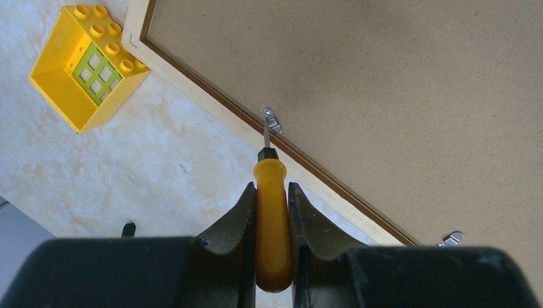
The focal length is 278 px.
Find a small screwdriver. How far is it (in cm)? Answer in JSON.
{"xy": [271, 224], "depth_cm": 11.3}
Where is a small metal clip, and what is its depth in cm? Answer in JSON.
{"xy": [272, 119], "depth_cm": 21.8}
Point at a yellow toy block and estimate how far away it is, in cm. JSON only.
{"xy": [54, 73], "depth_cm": 25.2}
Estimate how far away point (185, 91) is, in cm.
24.0
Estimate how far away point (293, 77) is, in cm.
19.7
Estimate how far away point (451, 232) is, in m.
0.211
